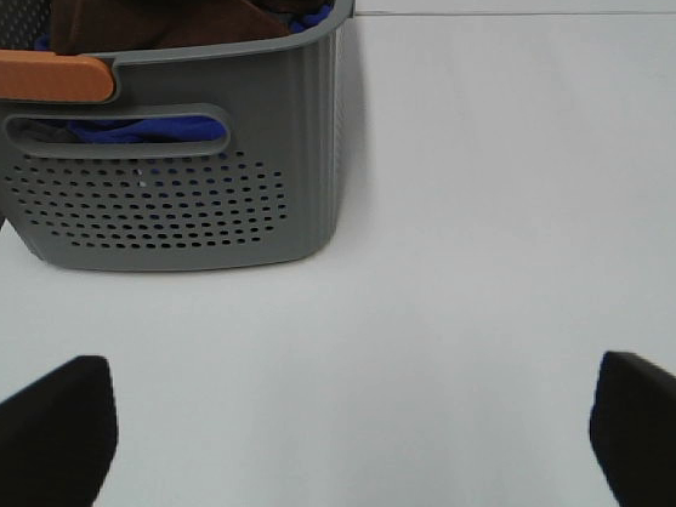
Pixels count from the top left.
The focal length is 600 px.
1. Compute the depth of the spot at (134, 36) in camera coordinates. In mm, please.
468
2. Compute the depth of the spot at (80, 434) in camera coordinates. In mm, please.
108
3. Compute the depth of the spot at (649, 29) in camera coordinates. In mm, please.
655
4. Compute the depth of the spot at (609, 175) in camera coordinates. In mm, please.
507
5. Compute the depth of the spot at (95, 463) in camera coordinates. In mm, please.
113
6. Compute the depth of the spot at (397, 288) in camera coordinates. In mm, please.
437
